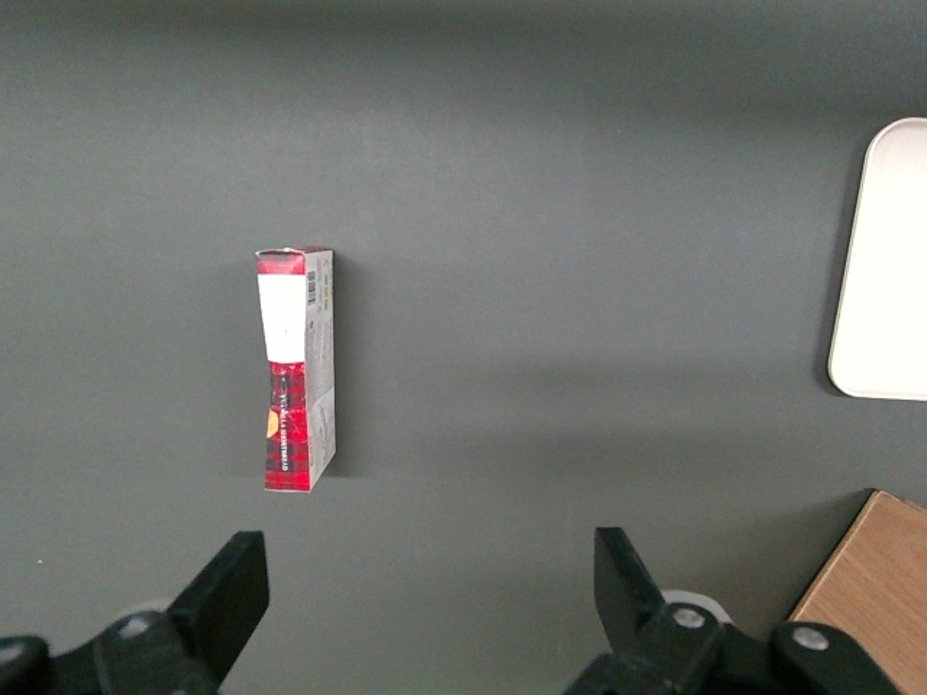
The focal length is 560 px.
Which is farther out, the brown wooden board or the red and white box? the brown wooden board
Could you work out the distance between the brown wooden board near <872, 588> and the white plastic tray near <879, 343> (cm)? 23.1 centimeters
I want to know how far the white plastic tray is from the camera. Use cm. 53.7 centimeters
